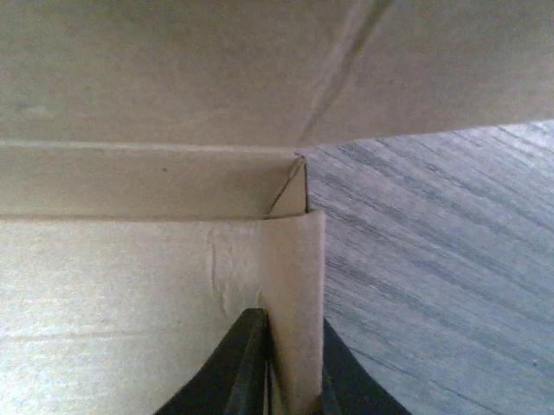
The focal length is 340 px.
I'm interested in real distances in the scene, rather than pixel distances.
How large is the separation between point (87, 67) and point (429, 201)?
0.390ft

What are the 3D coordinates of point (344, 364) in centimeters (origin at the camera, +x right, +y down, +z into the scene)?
(1.3, 3.0, 6.3)

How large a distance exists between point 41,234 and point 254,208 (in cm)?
6.1

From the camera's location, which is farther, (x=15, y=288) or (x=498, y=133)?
(x=498, y=133)

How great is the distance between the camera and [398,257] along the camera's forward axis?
0.116 m

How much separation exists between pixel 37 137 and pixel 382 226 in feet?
0.359

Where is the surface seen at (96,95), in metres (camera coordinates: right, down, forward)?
(-0.053, -0.033, 0.099)

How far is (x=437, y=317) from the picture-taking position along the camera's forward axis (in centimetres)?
11.6

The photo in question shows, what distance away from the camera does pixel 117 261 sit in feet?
0.321

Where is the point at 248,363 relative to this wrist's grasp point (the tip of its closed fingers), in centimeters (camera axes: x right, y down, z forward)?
(-0.7, -0.3, -2.8)

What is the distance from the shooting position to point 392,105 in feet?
0.385

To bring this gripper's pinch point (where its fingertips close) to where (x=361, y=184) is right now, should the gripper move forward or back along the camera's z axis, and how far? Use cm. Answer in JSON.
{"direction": "forward", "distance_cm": 2.1}

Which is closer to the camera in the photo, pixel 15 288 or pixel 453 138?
pixel 15 288

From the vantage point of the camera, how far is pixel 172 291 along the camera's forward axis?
9.9cm

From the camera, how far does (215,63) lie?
10.4 cm

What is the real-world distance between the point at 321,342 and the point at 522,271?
0.323ft

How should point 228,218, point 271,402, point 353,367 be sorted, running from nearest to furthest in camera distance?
point 353,367 → point 271,402 → point 228,218

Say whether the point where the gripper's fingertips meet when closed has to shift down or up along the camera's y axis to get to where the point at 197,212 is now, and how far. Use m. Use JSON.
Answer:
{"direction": "up", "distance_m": 0.033}

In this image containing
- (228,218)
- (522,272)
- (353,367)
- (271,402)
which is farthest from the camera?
(522,272)

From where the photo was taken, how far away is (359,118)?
116mm

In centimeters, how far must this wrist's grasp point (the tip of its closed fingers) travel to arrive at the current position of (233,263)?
2.4

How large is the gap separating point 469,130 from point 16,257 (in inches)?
6.11

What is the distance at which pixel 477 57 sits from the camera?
12.1 cm

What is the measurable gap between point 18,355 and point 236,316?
6.1 centimetres

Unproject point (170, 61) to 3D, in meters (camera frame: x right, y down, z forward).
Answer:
(-0.032, -0.044, 0.102)

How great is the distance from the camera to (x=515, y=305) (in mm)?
122

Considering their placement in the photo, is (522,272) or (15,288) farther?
(522,272)
